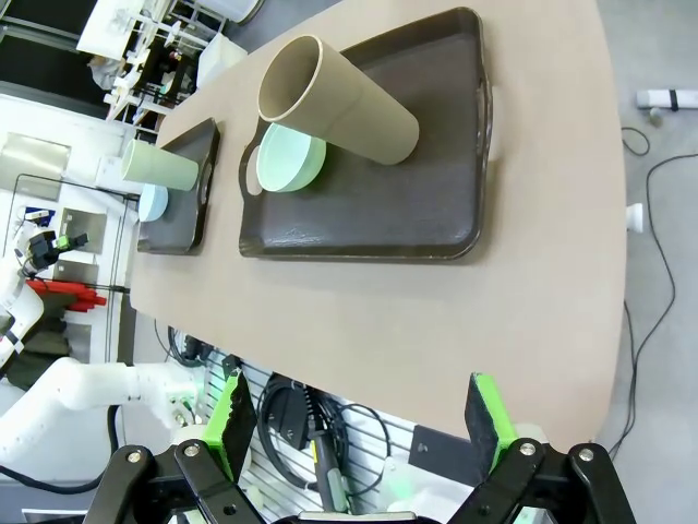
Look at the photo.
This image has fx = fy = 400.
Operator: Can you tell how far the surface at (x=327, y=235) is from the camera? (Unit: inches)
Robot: The depth is 19.2 inches.
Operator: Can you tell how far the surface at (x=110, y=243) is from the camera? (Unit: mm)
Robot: Depth: 3621 millimeters.
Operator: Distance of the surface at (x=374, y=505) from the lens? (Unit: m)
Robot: Maybe 0.563 meters.
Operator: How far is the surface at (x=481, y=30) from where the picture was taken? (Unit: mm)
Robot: Depth: 341 millimeters.
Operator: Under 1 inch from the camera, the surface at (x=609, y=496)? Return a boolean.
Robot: false
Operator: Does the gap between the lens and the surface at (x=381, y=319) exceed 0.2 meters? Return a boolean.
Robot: true
